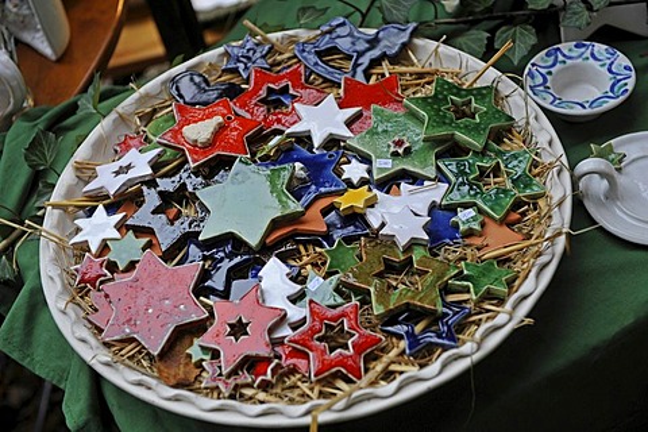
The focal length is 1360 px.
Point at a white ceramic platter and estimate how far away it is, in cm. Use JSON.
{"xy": [300, 412], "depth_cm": 109.3}
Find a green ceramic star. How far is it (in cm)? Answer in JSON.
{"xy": [459, 114], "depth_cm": 126.1}
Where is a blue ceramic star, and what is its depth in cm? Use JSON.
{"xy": [427, 334], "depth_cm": 112.4}
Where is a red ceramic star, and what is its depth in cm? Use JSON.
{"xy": [153, 303], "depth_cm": 117.2}
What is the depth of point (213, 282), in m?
1.179
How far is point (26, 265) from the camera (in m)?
1.343
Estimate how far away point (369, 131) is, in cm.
125.3
